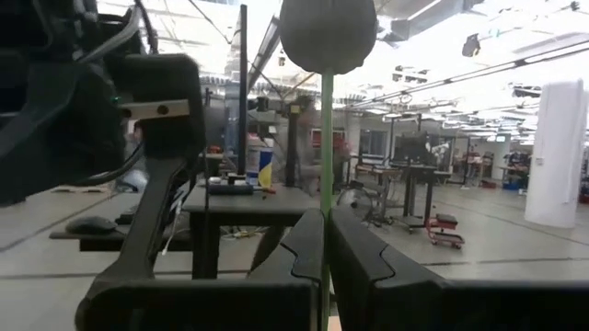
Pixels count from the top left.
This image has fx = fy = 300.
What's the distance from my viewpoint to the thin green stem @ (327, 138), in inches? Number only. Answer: 4.1
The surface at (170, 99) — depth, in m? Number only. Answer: 0.186
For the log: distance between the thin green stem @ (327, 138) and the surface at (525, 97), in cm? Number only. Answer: 640.9
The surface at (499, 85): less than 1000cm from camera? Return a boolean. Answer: True
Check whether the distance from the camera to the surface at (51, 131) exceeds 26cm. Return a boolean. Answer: False
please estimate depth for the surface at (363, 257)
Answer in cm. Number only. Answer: 6.8
